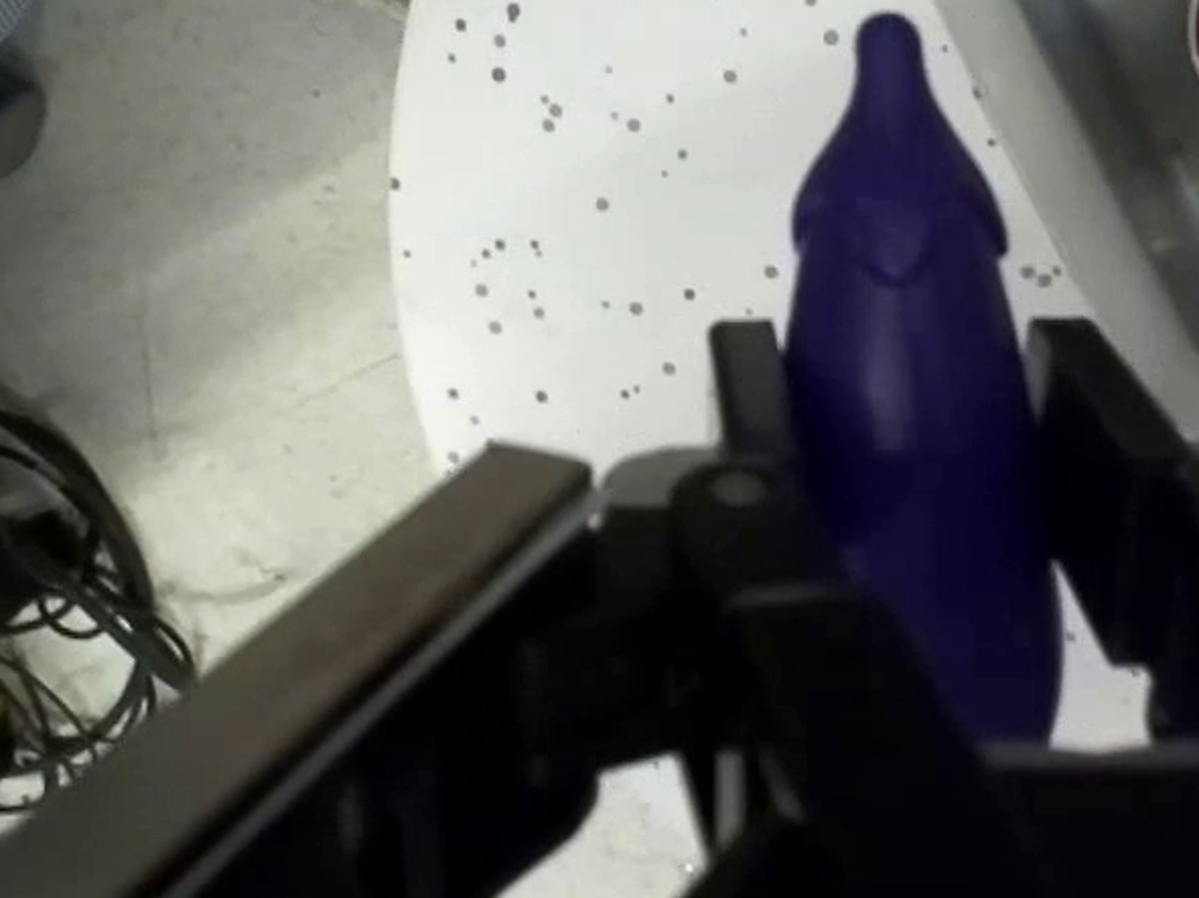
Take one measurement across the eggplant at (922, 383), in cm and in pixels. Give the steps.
Physical span ≈ 2.4 cm
Edge pixels: (789, 405), (1024, 368)
Span in pixels = √((1024 - 789)² + (405 - 368)²) = 238 px
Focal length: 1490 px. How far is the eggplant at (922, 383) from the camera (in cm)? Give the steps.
Depth = focal length × physical span / span in pixels = 1490 × 2.4 / 238 = 15.0 cm
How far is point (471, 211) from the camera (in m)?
0.344
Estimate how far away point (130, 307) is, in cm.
102.0
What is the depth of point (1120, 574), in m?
0.138
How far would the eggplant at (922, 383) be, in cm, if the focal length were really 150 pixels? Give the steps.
Depth = focal length × physical span / span in pixels = 150 × 2.4 / 238 = 1.5 cm
